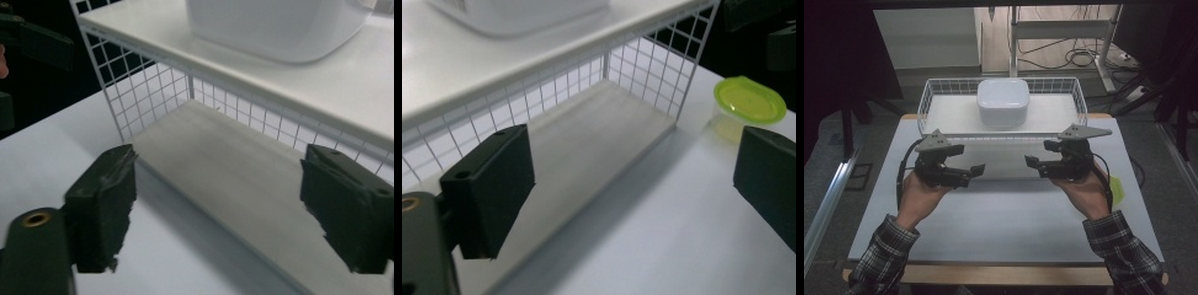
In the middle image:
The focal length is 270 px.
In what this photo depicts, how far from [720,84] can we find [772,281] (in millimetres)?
273

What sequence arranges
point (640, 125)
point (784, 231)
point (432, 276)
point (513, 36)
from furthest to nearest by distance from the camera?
point (640, 125), point (513, 36), point (784, 231), point (432, 276)

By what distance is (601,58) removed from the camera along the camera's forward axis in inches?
21.23

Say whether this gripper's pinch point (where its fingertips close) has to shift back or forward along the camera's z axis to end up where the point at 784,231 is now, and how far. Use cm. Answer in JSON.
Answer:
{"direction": "back", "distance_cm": 3.3}

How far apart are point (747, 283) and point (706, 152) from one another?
0.182m

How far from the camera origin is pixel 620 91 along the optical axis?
0.452m

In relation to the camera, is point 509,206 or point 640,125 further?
point 640,125

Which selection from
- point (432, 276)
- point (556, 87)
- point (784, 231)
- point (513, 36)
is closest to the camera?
point (432, 276)

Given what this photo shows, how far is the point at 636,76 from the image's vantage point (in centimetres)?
50.8

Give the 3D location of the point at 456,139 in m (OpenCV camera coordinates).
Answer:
(-0.189, -0.011, 0.369)

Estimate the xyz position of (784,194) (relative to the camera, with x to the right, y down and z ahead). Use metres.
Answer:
(0.057, 0.014, 0.077)

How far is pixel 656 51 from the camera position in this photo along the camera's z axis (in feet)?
1.917

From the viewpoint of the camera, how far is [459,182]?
0.232 feet

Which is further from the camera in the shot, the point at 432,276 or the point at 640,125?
the point at 640,125

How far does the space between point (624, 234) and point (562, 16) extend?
0.737ft

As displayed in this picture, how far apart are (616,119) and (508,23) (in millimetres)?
256

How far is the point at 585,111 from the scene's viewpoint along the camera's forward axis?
411 millimetres

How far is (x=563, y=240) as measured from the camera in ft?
0.947

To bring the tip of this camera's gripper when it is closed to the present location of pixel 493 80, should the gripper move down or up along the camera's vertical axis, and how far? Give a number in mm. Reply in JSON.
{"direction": "up", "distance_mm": 36}

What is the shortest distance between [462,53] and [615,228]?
227 mm

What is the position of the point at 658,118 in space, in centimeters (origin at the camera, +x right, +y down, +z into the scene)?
(9.3, -4.5, 40.9)

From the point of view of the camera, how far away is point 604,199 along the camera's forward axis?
0.325m

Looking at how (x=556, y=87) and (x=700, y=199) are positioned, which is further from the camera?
(x=556, y=87)

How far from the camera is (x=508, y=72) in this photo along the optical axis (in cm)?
14.1

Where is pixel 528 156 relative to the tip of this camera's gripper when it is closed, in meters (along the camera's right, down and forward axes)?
(-0.043, 0.001, -0.009)

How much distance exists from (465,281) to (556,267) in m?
0.081

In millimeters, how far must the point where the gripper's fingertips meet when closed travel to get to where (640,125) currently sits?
290
